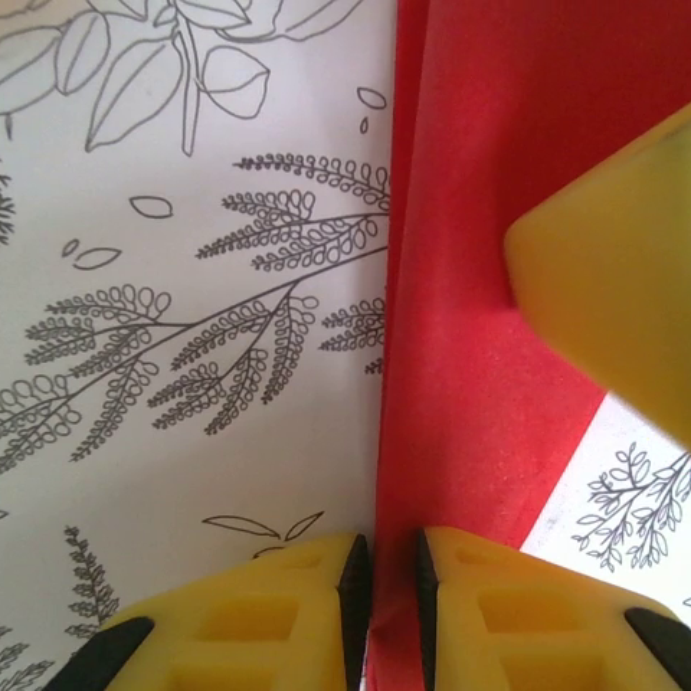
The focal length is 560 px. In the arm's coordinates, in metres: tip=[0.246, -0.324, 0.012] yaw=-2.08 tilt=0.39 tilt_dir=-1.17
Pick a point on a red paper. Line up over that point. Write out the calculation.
Red paper: pixel (488, 216)
Where the gripper would land: (388, 550)
Offset right in the image: about 0.015 m
Offset up in the image: about 0.054 m
Image right, in the arm's axes = (cos(yaw), sin(yaw)) = (cos(-2.08), sin(-2.08)) = (-0.487, -0.873)
Image up, in the arm's axes = (-sin(yaw), cos(yaw)) = (0.873, -0.487)
Move = offset right * image right + offset up * image up = 0.015 * (-0.487, -0.873) + 0.054 * (0.873, -0.487) = (0.040, -0.039) m
Target = tip + move = (0.246, -0.324) + (0.040, -0.039) = (0.286, -0.363) m
Length of the move = sqrt(0.040^2 + (-0.039)^2) = 0.056 m
Lined up before moving (within 0.02 m)? 0.056 >= 0.02, so no
